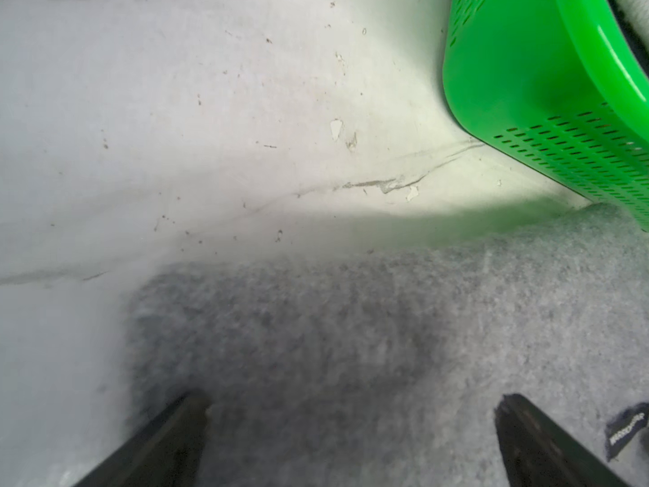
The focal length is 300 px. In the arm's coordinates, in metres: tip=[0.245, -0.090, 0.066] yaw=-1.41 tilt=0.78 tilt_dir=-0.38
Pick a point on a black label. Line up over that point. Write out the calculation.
Black label: at (625, 426)
Spot straight below the gripper: (339, 395)
Error right in the image ≈ 0.193 m
Error up in the image ≈ -0.041 m
Image right, in the arm's axes = (cos(yaw), sin(yaw)) = (cos(-1.41), sin(-1.41)) = (0.160, -0.987)
Image up, in the arm's axes = (-sin(yaw), cos(yaw)) = (0.987, 0.160)
Move = error right × image right + error up × image up = 0.193 × (0.160, -0.987) + (-0.041) × (0.987, 0.160) = (-0.010, -0.197) m
Target = tip + move = (0.245, -0.090) + (-0.010, -0.197) = (0.235, -0.287) m
Length of the move = √((-0.010)² + (-0.197)²) = 0.197 m
Lined up before the move (within 0.02 m)? 0.197 ≥ 0.02, so no
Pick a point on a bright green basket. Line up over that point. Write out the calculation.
Bright green basket: at (550, 92)
Spot straight below the gripper: (339, 395)
Error right in the image ≈ 0.086 m
Error up in the image ≈ 0.118 m
Image right, in the arm's axes = (cos(yaw), sin(yaw)) = (cos(-1.41), sin(-1.41)) = (0.160, -0.987)
Image up, in the arm's axes = (-sin(yaw), cos(yaw)) = (0.987, 0.160)
Move = error right × image right + error up × image up = 0.086 × (0.160, -0.987) + 0.118 × (0.987, 0.160) = (0.130, -0.066) m
Target = tip + move = (0.245, -0.090) + (0.130, -0.066) = (0.375, -0.156) m
Length of the move = √(0.130² + (-0.066)²) = 0.146 m
Lined up before the move (within 0.02 m)? 0.146 ≥ 0.02, so no
